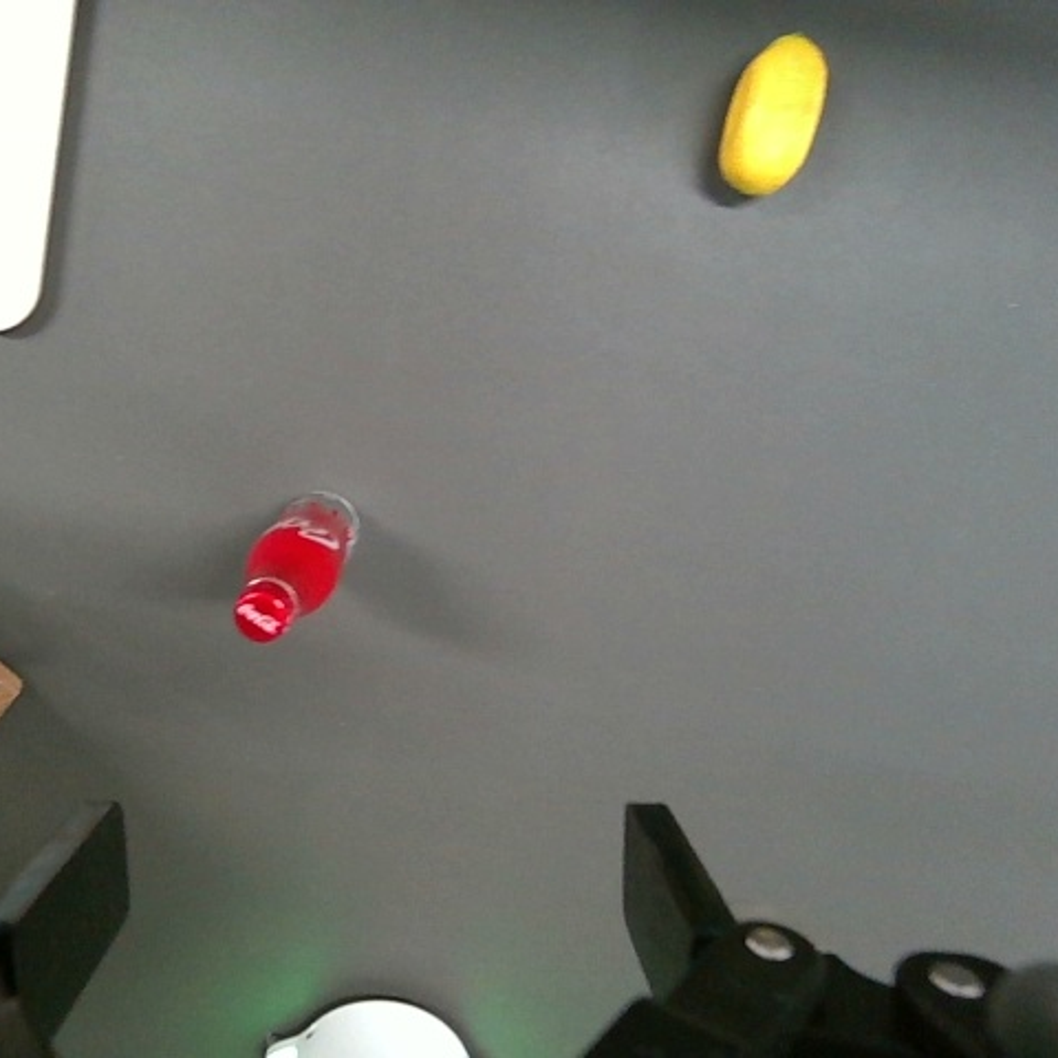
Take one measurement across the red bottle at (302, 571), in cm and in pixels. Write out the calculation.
True span ~ 5.0 cm
Opposite edges: (253, 547), (334, 587)
Span in the image = sqrt((334 - 253)**2 + (587 - 547)**2) = 90 px
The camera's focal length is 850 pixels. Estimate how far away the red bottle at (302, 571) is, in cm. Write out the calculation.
Depth = focal length * true span / span in the image = 850 * 5.0 / 90 = 47.2 cm
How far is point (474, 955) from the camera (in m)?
0.681
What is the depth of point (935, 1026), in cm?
8.4
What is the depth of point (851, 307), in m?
0.553
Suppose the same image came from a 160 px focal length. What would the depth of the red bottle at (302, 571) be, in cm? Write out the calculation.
Depth = focal length * true span / span in the image = 160 * 5.0 / 90 = 8.9 cm
